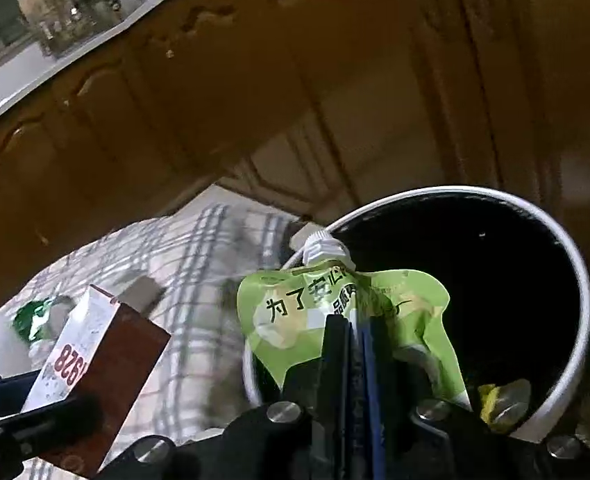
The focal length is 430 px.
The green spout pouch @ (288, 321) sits 14.7 cm from the camera.
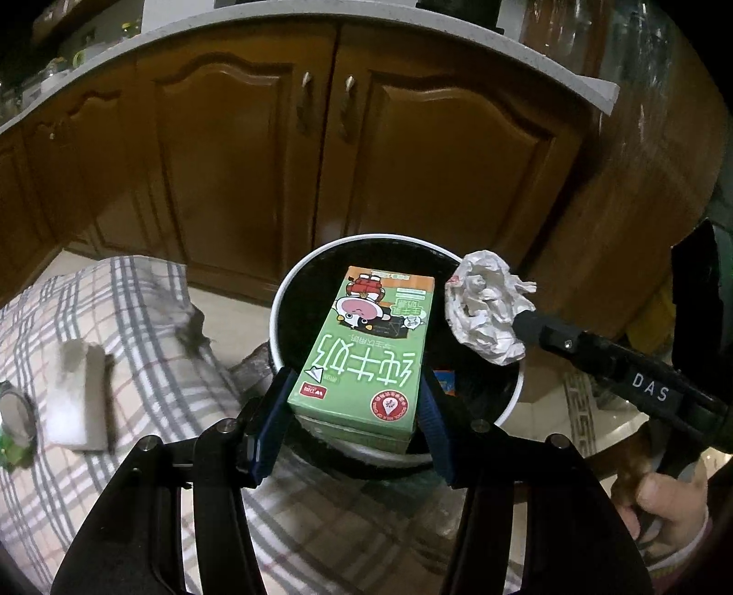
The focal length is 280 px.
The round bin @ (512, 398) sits 17.3 cm from the camera.
